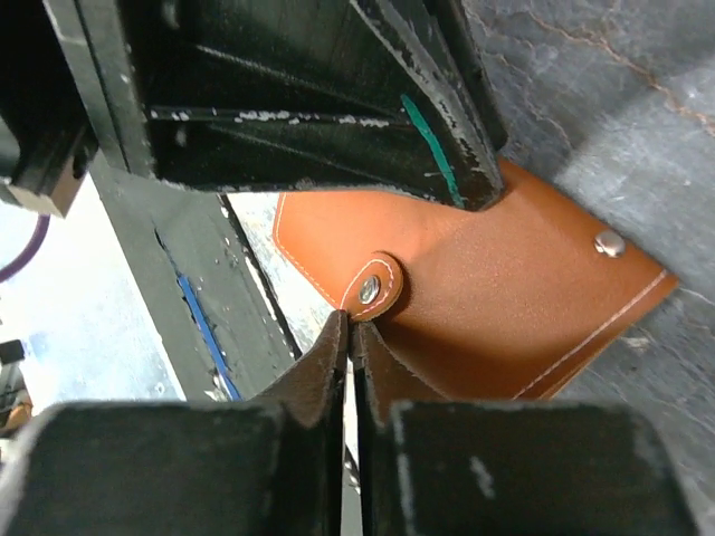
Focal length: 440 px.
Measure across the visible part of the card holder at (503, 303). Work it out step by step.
Actual size ~ 9.3 cm
Edge pixels: (335, 308), (653, 260)
Size in the image = sqrt((653 - 335)**2 + (308 - 260)**2) = 322 px
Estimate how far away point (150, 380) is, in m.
0.304
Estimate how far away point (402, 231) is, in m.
0.132
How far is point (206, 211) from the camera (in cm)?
21.8
